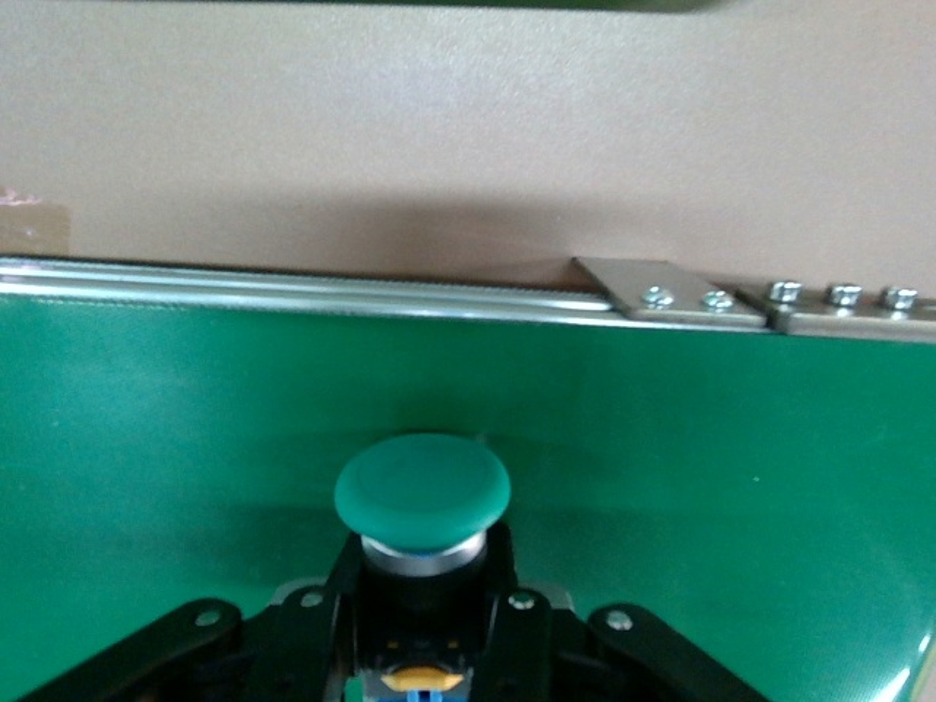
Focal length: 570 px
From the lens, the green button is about 4.8 inches away.
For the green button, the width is 1.5 inches.
